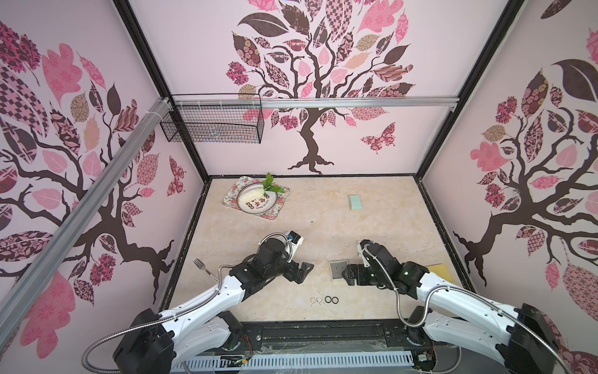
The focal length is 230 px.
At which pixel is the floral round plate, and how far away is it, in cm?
(253, 198), 109.7 cm
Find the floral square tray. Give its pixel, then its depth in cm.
(249, 194), 108.2 cm
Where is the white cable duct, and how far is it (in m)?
(321, 360), 0.713 m
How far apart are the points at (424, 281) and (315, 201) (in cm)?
65.3
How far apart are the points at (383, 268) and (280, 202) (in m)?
0.628
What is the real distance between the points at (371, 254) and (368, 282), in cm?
14.1
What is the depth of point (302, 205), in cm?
110.6
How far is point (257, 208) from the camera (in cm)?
108.1
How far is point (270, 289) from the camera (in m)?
0.858
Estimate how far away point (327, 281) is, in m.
0.873
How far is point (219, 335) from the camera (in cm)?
59.8
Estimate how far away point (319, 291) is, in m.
0.850
